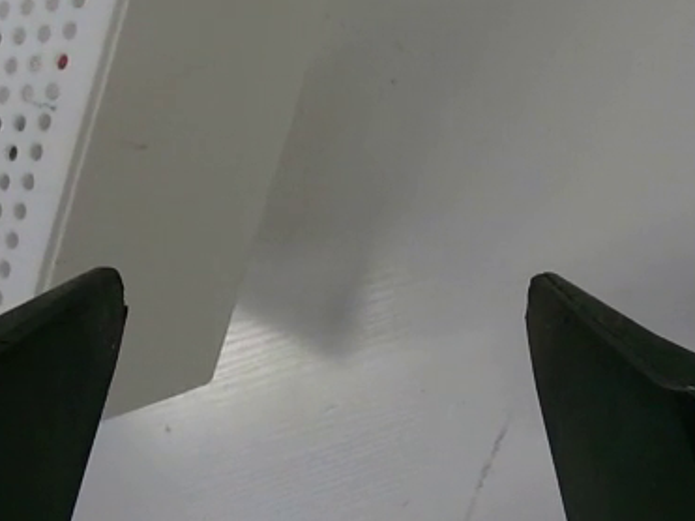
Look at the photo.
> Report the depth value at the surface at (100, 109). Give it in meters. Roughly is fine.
Somewhere near 0.21 m.
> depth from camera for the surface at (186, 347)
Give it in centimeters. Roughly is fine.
It's roughly 30 cm from the lens.
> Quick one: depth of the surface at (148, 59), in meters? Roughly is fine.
0.22 m, roughly.
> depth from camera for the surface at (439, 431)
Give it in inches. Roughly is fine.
It's roughly 16 in from the lens.
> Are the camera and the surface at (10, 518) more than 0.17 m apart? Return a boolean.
False
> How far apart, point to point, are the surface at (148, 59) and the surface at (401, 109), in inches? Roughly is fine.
approx 8 in
